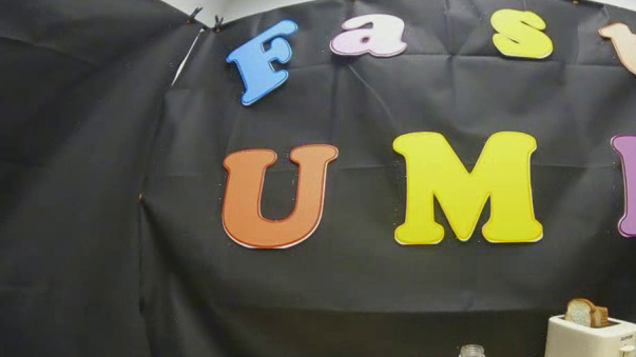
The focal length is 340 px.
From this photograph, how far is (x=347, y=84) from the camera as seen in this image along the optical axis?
35.08 inches

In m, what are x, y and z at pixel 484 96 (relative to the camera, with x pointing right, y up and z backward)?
(0.401, 0.259, -0.766)

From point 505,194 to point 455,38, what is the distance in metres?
0.552

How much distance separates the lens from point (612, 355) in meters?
0.311

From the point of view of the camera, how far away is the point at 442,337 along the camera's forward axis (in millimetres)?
590

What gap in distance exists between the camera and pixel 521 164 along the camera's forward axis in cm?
67.9

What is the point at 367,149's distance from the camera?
31.35 inches

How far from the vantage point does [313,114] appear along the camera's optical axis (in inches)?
34.84

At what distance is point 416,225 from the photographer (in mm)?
688

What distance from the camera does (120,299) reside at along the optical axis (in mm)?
717

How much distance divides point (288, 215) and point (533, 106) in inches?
27.20

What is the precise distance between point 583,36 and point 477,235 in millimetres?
891

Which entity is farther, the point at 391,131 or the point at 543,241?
the point at 391,131

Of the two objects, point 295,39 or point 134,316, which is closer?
point 134,316

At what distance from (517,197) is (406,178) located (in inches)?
10.09

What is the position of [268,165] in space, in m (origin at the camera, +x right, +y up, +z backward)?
(-0.125, 0.039, -0.849)

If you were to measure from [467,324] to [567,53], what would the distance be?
3.136 feet

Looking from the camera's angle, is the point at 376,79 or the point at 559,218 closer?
the point at 559,218

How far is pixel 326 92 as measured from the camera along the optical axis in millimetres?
902

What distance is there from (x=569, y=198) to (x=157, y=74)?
1.273 metres

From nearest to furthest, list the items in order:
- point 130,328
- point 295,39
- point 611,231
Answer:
1. point 611,231
2. point 130,328
3. point 295,39

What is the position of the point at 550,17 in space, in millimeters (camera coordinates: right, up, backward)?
(709, 700, -837)

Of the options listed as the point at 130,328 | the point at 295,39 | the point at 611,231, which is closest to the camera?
the point at 611,231
